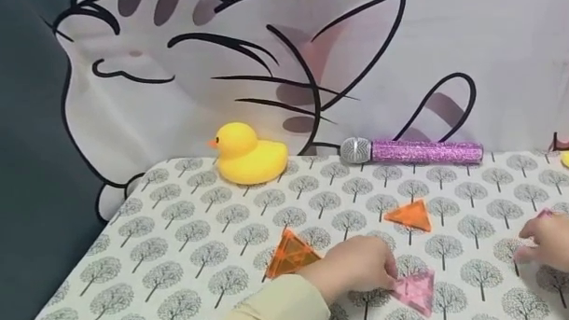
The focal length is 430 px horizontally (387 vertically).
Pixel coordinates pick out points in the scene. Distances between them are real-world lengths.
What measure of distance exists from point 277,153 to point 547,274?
17.76 inches

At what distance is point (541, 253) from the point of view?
440 mm

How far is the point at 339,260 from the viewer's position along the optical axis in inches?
17.05

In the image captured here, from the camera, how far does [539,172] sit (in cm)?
65.8

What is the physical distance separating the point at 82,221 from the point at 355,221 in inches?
14.89

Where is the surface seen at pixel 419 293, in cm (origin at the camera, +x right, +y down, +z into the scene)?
(15.8, 17.4, 48.8)

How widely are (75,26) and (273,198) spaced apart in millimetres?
392

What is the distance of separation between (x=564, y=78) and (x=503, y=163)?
0.173m

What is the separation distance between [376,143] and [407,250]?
0.236 m

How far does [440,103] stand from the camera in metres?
0.695

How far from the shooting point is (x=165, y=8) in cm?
67.8

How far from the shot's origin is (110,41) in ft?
2.307

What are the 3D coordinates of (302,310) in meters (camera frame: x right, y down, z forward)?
(0.016, 0.144, 0.372)

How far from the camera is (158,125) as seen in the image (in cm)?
79.9

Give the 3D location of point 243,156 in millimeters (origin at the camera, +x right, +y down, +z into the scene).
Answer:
(-66, -6, 740)

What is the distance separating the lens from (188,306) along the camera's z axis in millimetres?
532

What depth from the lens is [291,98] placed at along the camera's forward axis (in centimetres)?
73.6
